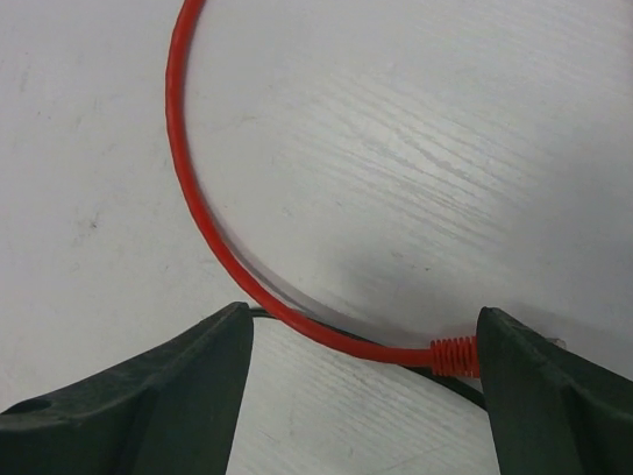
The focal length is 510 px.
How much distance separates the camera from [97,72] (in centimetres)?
22.6

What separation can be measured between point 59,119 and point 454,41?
0.568 ft

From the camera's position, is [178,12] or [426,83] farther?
[178,12]

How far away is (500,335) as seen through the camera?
11.5 cm

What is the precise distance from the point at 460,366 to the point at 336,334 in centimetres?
4.4

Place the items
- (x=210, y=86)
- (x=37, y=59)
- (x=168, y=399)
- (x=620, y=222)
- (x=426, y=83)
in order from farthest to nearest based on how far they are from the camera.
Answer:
(x=37, y=59) > (x=210, y=86) > (x=426, y=83) > (x=620, y=222) > (x=168, y=399)

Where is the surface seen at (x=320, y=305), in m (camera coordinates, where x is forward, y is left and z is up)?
(0.190, -0.002, -0.026)

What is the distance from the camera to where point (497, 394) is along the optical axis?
0.118 meters

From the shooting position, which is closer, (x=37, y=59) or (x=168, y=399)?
(x=168, y=399)

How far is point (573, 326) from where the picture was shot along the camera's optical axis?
15.4cm

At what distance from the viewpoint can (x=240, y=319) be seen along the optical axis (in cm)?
13.5

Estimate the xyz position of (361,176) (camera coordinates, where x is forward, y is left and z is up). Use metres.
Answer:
(0.181, -0.017, 0.022)

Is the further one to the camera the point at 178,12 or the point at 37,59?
the point at 37,59

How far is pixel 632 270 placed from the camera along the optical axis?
0.482 feet

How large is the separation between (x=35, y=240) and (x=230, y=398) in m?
0.164

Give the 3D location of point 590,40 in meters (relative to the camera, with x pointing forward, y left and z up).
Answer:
(0.149, -0.085, 0.062)

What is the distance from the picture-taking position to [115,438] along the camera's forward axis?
0.234 ft

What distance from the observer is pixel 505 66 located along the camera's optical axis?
160 mm

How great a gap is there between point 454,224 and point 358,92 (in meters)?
0.058

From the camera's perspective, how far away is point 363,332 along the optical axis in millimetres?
184

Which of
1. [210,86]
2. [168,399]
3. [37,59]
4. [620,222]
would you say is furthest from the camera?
[37,59]

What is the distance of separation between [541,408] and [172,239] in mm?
164

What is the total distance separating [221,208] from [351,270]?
0.059 meters
